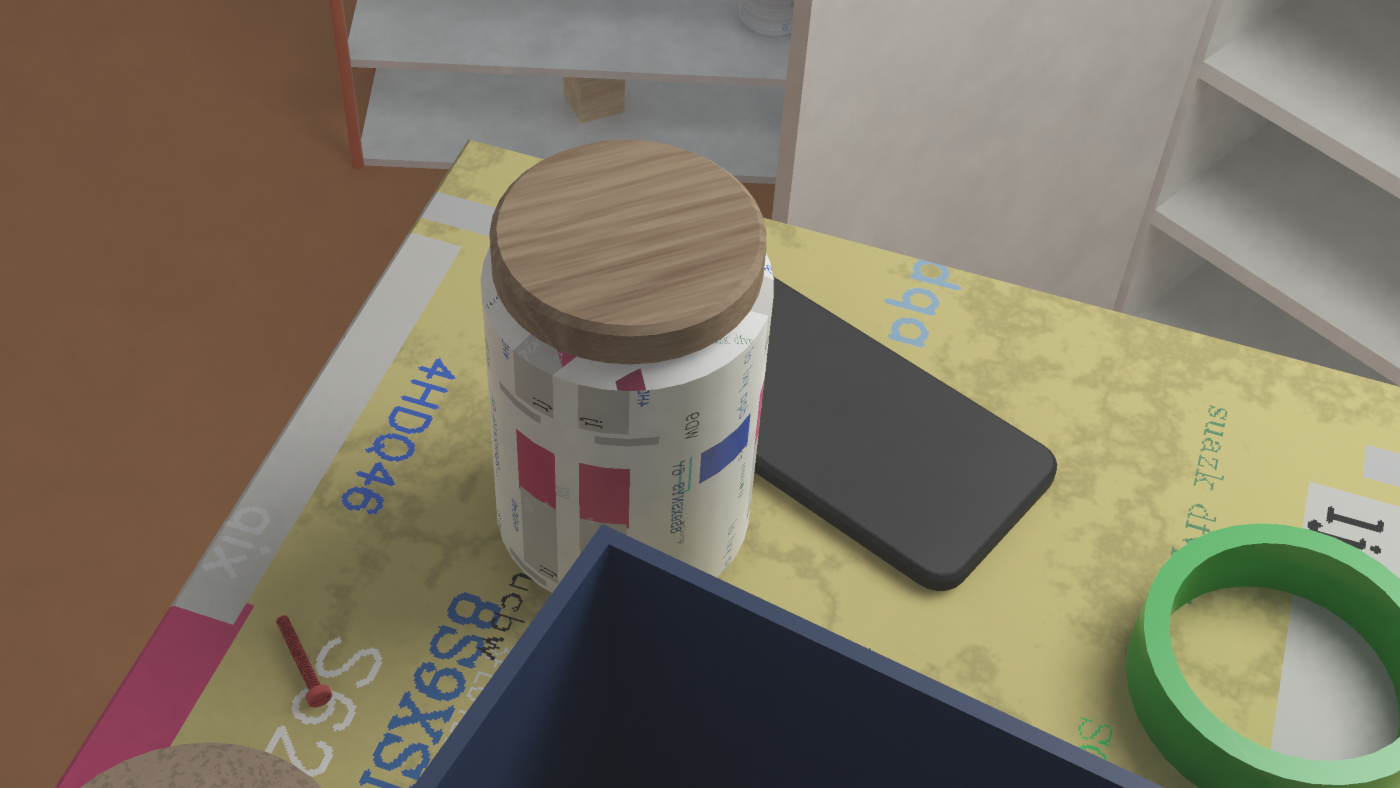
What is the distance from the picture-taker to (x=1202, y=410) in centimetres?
62.7

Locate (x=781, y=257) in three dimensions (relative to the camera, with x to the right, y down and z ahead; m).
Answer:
(0.030, -0.051, 0.667)

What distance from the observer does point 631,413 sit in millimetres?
483

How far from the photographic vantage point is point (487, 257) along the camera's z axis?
50.4 cm

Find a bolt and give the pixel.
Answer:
(304, 666)

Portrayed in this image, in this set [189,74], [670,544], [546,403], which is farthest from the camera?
[189,74]

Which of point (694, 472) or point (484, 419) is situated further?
point (484, 419)

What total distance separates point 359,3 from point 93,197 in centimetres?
35.5

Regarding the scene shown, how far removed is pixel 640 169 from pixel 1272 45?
3.419 feet

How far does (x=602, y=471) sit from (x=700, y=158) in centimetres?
9.2

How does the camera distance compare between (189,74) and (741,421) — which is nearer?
(741,421)

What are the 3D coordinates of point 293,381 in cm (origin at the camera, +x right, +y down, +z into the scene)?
(-40.3, -1.2, 178.6)

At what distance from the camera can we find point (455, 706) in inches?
21.20

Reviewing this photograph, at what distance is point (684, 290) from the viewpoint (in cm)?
47.3

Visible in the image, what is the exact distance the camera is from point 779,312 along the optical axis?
2.091 feet

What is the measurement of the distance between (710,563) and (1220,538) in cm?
16.0

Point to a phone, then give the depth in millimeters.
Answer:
[889,447], 600 millimeters

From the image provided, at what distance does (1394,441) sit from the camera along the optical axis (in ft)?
2.04

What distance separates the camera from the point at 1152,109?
4.611ft
